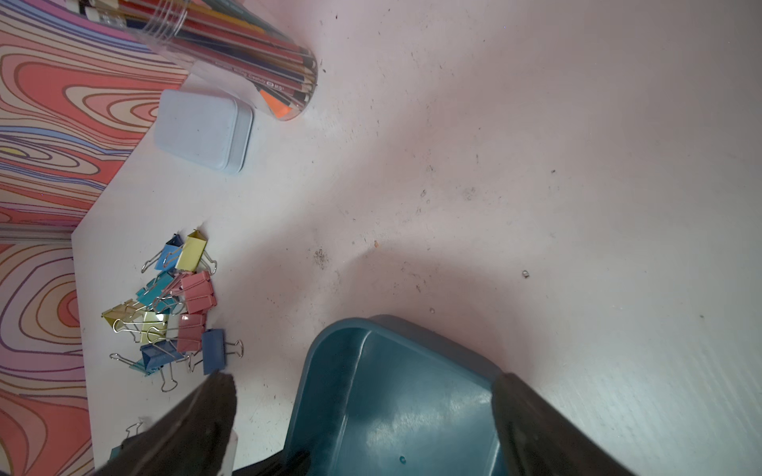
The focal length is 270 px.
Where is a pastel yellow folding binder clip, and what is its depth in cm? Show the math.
Position in the image: (189, 260)
Edge pixels: (195, 270), (200, 232)
Span in the image = √((200 − 195)² + (270 − 232)²) = 38 px
Physical span ≈ 5.5 cm
Distance from the camera = focal length × physical span / span in the image = 270 × 5.5 / 38 = 39.1 cm
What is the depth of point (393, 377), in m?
0.249
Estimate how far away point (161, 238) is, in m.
0.461
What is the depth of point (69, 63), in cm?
40.4
